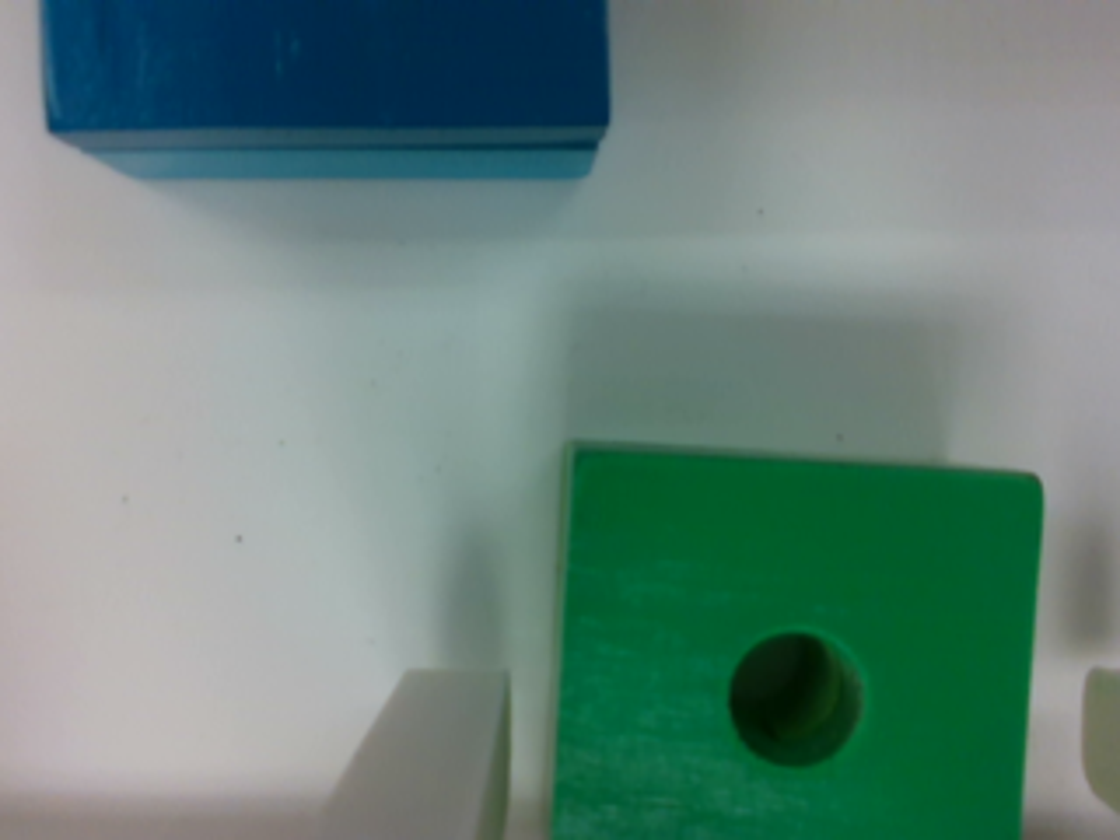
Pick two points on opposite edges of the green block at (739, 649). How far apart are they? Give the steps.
Actual span ~ 5.8 cm
Endpoints: (564, 642), (1029, 663)
Span in pixels = sqrt((1029 - 564)**2 + (663 - 642)**2) = 465 px
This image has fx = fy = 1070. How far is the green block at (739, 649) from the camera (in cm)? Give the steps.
Distance = focal length * actual span / span in pixels = 1070 * 5.8 / 465 = 13.3 cm
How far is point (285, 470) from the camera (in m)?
0.161
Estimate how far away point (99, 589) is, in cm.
16.0
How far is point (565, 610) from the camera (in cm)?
13.5
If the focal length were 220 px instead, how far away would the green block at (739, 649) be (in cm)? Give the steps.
Distance = focal length * actual span / span in pixels = 220 * 5.8 / 465 = 2.7 cm
